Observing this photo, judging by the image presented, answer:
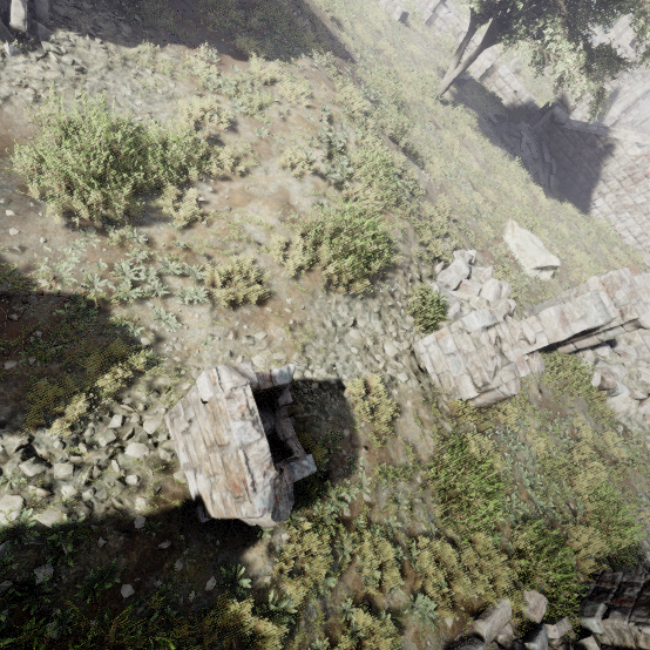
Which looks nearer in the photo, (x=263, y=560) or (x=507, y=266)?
(x=263, y=560)

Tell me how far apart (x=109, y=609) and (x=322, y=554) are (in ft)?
7.10

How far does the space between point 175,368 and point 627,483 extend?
33.8ft

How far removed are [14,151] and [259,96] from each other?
496cm

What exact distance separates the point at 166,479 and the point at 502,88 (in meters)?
28.1

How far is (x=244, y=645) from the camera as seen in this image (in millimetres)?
3767

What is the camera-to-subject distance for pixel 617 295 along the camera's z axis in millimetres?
8938

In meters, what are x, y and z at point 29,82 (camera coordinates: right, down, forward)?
(-4.89, -4.01, 6.62)

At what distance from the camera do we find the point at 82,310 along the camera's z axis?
511 centimetres

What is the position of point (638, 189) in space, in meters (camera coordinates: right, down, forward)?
(16.07, -6.89, 18.63)

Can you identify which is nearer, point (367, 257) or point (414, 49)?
point (367, 257)

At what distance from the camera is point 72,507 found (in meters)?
3.86

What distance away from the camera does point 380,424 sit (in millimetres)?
5913

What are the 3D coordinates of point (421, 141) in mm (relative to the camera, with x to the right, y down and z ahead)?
(3562, -6659, 13729)

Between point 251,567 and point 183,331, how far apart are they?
126 inches

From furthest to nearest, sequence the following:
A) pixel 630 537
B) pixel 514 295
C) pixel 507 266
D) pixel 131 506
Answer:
1. pixel 507 266
2. pixel 514 295
3. pixel 630 537
4. pixel 131 506

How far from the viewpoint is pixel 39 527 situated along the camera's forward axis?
367cm

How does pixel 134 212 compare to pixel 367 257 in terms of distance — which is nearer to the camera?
pixel 134 212

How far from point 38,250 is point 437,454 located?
649 cm

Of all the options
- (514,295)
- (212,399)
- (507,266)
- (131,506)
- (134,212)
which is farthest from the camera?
(507,266)

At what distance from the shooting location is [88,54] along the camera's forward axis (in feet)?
25.1

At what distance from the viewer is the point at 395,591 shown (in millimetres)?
4709

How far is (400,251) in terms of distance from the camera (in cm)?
797
